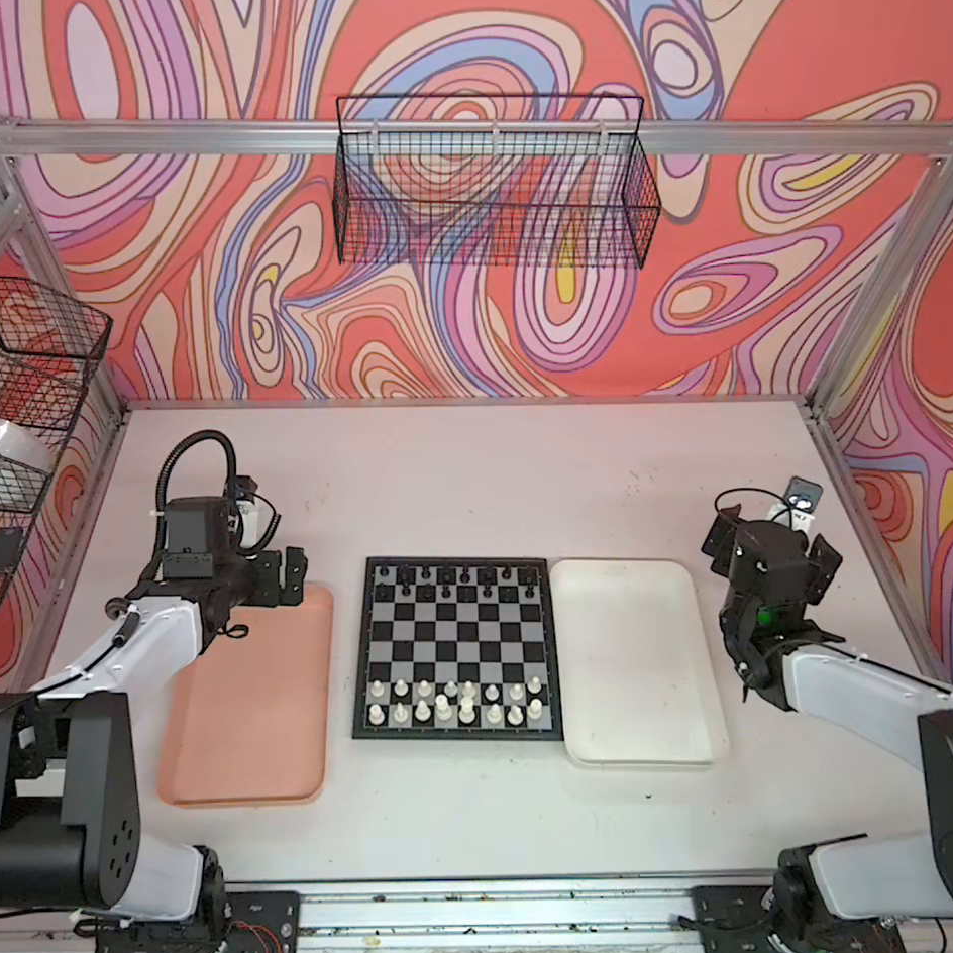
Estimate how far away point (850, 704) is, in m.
0.58
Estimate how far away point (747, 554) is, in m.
0.71
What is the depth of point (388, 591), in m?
0.98
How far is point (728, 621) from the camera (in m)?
0.76
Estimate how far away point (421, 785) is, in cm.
85.2
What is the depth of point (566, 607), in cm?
99.7
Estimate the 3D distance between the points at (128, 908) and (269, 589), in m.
0.35
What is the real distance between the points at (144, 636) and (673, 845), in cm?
62.4
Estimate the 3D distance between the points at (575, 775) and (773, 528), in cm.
36.1
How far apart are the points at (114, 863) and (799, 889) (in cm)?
57.9
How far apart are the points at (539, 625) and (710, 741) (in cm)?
23.9
